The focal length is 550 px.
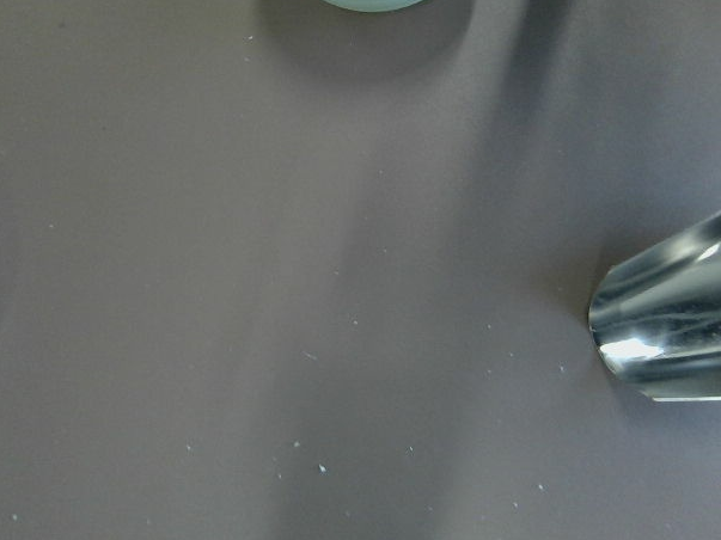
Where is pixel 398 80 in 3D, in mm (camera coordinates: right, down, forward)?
(23, -114, 332)

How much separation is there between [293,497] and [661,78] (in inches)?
12.39

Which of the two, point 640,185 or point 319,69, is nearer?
point 640,185

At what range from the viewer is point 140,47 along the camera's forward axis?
0.36m

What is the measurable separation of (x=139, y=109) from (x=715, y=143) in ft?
1.12

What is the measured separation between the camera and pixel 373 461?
308 mm

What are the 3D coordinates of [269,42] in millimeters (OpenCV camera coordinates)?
(-57, -143, 347)

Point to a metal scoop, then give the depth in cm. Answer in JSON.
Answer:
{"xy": [674, 324], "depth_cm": 27.7}

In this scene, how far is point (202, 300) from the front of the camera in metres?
0.33

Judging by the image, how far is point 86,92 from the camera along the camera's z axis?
36.0 centimetres

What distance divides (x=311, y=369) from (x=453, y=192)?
0.13m

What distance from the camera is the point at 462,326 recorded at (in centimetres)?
31.0

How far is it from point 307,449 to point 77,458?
0.14 meters

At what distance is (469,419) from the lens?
0.30 meters

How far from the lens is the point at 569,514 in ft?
0.95

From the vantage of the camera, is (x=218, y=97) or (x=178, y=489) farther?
(x=218, y=97)

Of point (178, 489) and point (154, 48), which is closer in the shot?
point (178, 489)

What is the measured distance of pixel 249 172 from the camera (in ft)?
1.11
